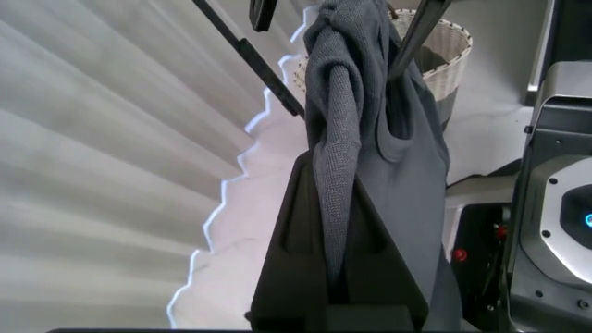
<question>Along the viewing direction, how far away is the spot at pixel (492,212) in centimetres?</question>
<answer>80.0 cm</answer>
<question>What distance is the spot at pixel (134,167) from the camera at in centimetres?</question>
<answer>114.2 cm</answer>
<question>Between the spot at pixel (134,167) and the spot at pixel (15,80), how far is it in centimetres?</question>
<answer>43.1 cm</answer>
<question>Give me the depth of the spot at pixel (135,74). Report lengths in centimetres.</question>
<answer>108.9 cm</answer>
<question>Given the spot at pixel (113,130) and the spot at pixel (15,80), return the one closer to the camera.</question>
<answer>the spot at pixel (15,80)</answer>
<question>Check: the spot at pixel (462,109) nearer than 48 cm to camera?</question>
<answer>no</answer>
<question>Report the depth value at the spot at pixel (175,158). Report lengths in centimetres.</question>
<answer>128.8 cm</answer>
